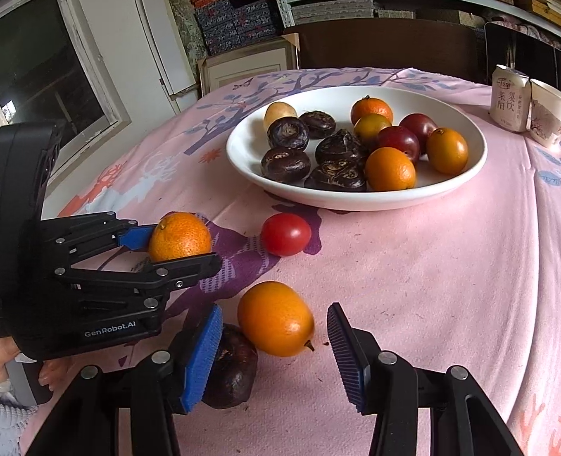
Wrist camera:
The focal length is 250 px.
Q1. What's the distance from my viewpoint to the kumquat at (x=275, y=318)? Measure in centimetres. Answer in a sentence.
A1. Its depth is about 10.6 cm.

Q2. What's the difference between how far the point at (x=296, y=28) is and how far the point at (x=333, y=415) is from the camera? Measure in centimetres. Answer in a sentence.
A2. The point at (x=296, y=28) is farther by 86.5 cm.

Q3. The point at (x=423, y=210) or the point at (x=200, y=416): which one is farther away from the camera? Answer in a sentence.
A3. That would be the point at (x=423, y=210).

